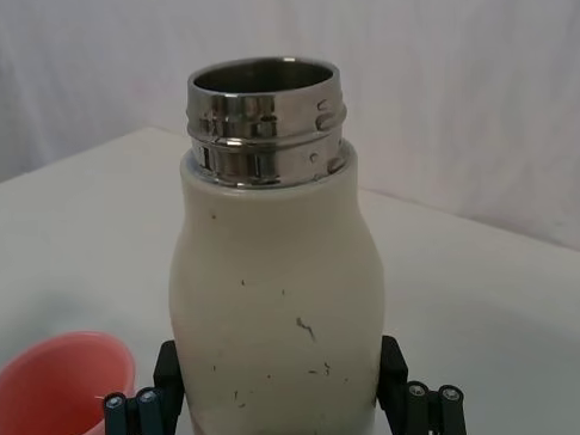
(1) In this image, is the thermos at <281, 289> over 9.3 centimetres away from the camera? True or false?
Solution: True.
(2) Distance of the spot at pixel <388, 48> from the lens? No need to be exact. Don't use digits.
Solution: Forty-four centimetres.
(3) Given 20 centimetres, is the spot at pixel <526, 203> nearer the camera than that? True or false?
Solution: False.
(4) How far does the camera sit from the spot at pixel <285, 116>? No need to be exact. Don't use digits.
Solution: Eleven centimetres.
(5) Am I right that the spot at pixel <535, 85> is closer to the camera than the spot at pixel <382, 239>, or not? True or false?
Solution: True.
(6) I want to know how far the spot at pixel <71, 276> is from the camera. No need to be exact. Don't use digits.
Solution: Forty-one centimetres.
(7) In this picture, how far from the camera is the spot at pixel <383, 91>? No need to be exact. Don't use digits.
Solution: Forty-six centimetres.
